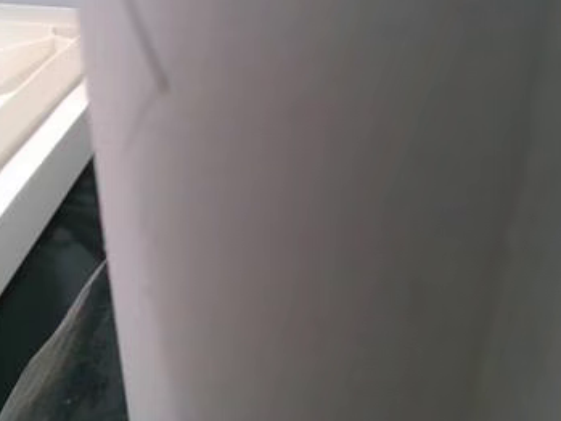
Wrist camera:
In this image, the depth of the spot at pixel (x=204, y=150) is roughly 49 mm.
In camera coordinates, the spot at pixel (x=516, y=77) has a depth of 43 mm.
In camera coordinates, the spot at pixel (x=212, y=375) has a depth of 57 mm.
From where the picture was taken, the spot at pixel (x=291, y=105) is about 45 mm away.
The spot at pixel (x=98, y=344) is at a depth of 66 mm.
The spot at pixel (x=534, y=224) sits 48 mm from the camera.
As far as I can tell, the spot at pixel (x=339, y=179) is 47 mm from the camera.
